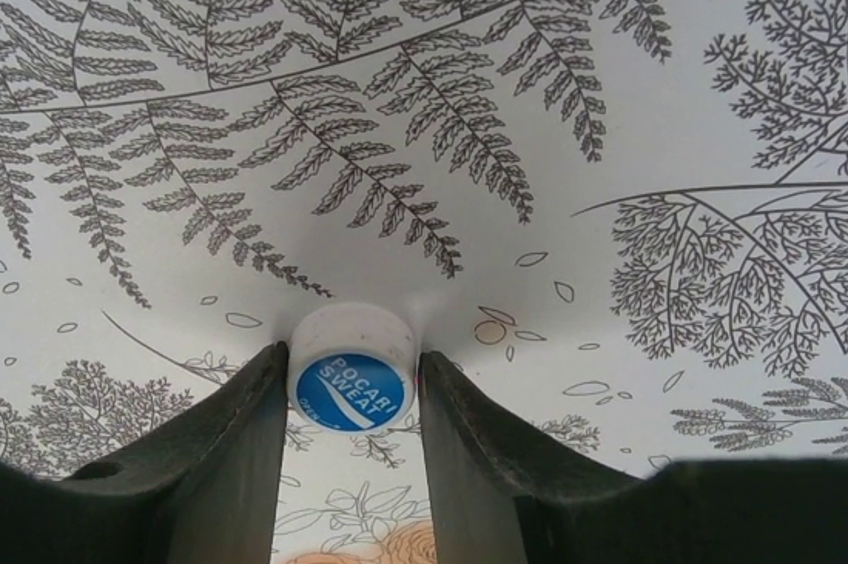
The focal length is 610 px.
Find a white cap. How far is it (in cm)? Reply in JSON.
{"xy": [353, 353], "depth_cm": 13.2}
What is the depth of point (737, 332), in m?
0.142
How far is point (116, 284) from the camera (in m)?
0.140
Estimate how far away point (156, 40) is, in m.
0.109
